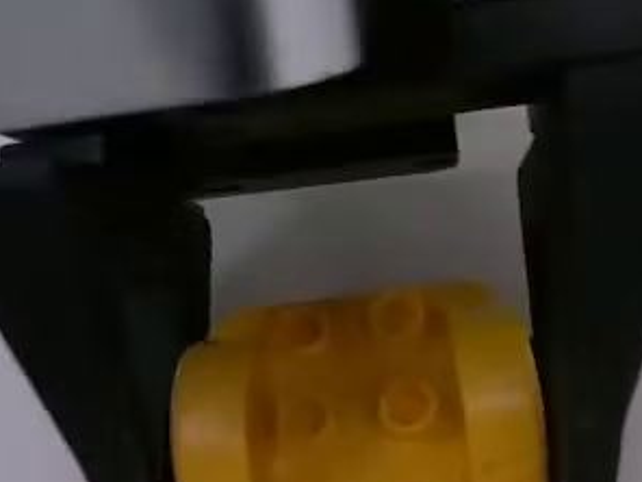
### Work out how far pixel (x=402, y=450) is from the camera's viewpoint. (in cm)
About 12 cm from the camera.

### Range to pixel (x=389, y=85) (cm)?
10 cm.

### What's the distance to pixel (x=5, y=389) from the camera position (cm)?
Pixel (x=5, y=389) sits about 17 cm away.

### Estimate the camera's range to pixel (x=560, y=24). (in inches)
4 in.

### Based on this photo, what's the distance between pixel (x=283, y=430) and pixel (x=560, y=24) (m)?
Somewhere around 0.07 m.

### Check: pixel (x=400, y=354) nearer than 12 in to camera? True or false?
true

